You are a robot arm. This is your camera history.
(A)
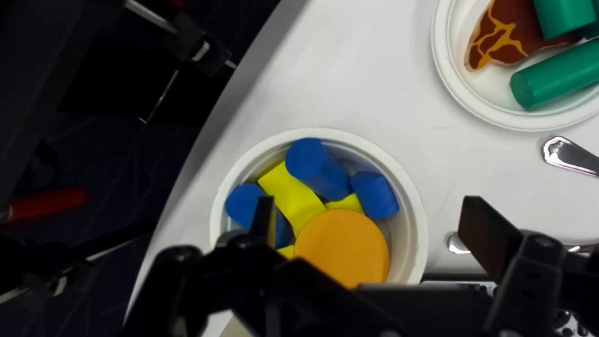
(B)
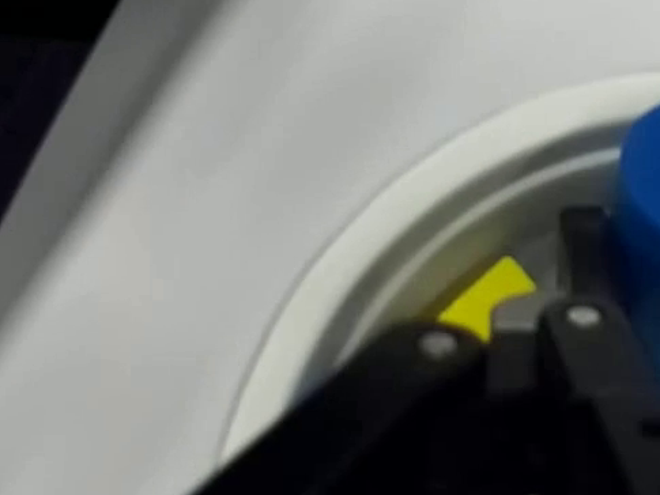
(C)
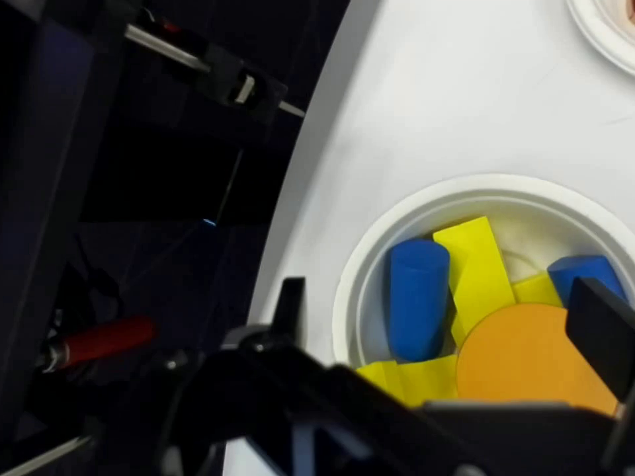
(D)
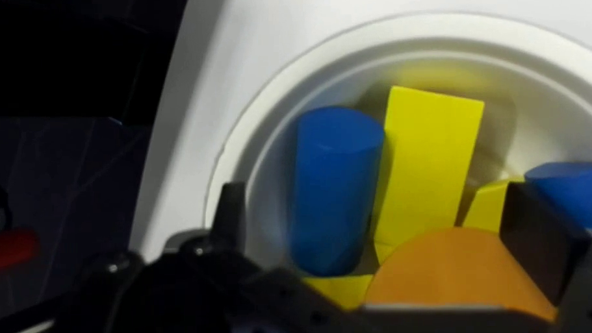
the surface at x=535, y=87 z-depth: 15.0 centimetres.
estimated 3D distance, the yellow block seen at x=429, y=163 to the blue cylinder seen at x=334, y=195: 3.5 centimetres.
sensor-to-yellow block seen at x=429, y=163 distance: 16.7 centimetres.
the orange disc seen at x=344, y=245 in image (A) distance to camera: 24.6 centimetres.
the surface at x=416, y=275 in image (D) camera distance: 15.0 centimetres.
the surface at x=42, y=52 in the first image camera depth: 16.3 centimetres.
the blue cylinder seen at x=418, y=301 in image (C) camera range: 24.0 centimetres.
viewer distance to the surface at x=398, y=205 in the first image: 25.0 centimetres.
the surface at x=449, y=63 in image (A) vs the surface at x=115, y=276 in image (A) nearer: The surface at x=449, y=63 in image (A).
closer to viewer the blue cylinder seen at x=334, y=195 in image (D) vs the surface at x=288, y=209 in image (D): The blue cylinder seen at x=334, y=195 in image (D).
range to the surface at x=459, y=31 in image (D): 14.4 centimetres.
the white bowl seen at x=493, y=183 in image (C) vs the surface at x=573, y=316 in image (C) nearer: The surface at x=573, y=316 in image (C).
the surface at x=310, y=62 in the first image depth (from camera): 29.0 centimetres.
